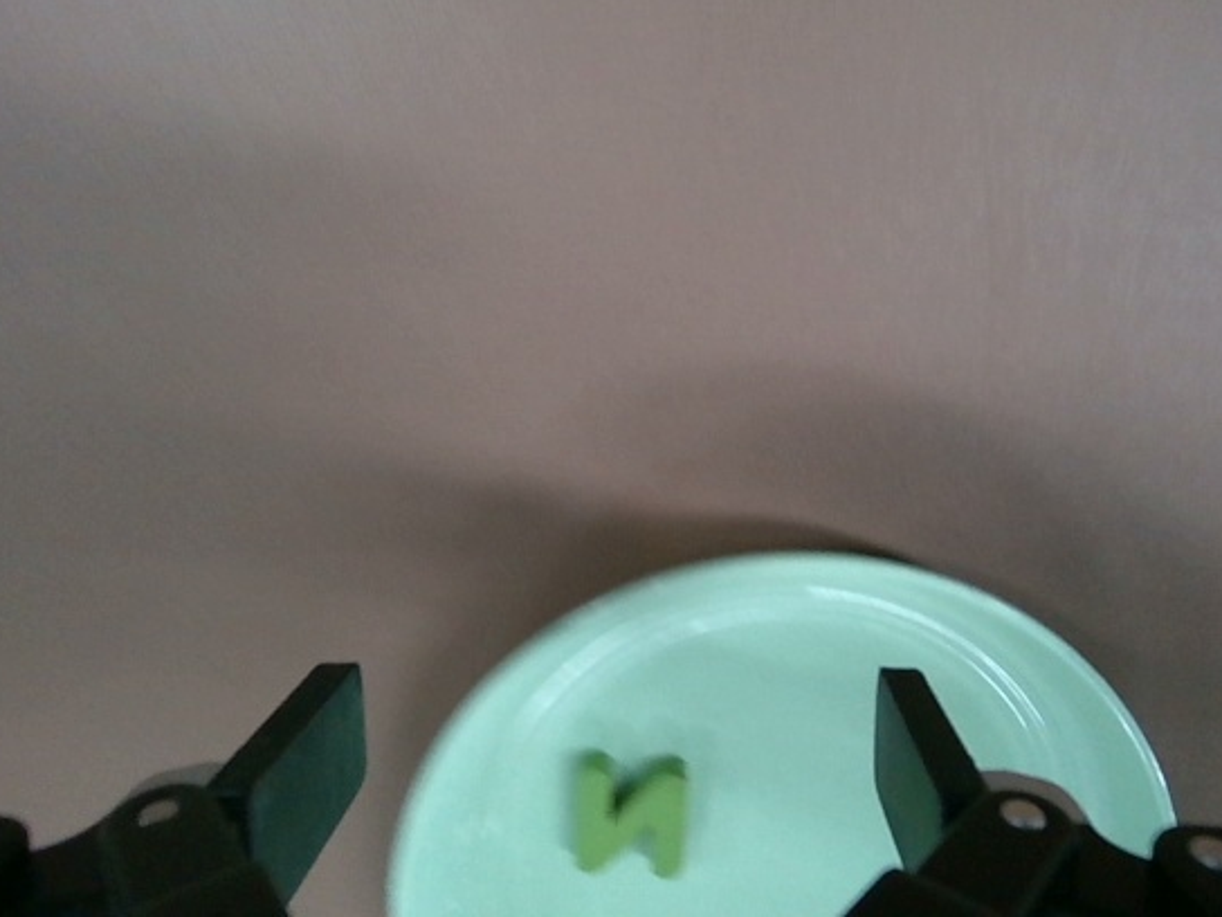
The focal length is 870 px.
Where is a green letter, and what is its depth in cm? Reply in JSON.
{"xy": [614, 816], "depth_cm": 22.7}
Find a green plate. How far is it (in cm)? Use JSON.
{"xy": [735, 664], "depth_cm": 22.6}
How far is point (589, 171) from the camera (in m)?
0.205
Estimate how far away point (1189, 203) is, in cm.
20.8
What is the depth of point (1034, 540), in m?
0.225
